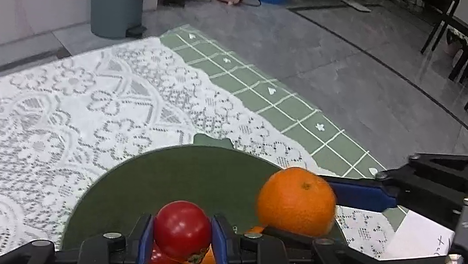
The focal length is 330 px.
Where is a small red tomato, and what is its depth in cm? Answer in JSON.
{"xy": [183, 228], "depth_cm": 14.2}
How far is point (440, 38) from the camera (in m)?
2.244
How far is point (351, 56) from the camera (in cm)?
174.1
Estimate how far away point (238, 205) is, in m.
0.285
